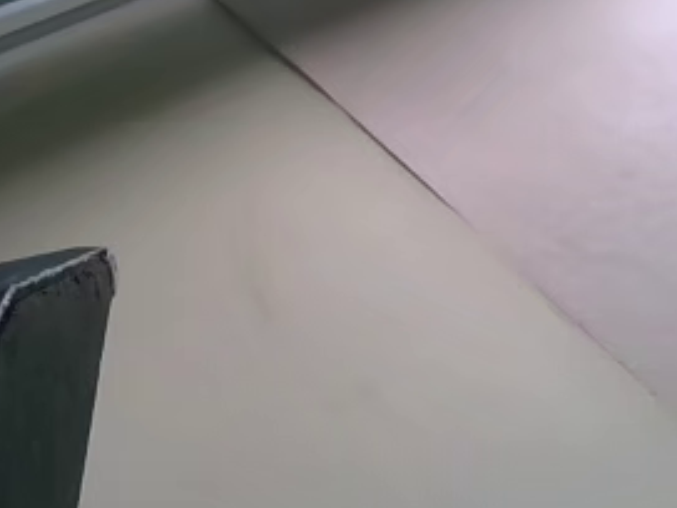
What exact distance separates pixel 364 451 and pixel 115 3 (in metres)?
0.192

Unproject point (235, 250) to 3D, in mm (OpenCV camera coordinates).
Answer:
(-37, -1, 352)

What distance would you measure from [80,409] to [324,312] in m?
0.241

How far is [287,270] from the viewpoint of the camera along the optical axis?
1.138 feet

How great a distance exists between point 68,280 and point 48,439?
16 mm

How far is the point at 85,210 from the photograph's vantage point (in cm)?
35.9

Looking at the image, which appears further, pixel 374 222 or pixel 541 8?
pixel 541 8

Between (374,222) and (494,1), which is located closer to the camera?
(374,222)

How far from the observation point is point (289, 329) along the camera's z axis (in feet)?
1.068

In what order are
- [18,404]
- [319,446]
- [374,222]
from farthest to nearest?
[374,222] → [319,446] → [18,404]

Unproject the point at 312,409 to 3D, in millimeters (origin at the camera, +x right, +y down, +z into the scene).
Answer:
(-8, 48, 302)

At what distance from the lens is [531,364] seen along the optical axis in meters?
0.321

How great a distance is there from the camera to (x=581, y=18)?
48.2 centimetres

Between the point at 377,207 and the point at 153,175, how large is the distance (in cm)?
8.6

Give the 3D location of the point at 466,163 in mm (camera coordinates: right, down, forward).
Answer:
(52, -37, 396)

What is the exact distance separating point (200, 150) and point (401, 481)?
0.167 metres

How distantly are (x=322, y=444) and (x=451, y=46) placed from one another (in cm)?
23.1

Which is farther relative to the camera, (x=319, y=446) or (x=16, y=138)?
(x=16, y=138)

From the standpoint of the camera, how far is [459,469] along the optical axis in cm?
28.9

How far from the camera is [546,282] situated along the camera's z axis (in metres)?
0.350

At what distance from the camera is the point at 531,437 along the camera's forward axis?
29.9 cm

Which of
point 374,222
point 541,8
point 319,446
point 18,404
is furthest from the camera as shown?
point 541,8

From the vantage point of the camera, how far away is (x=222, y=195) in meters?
0.372
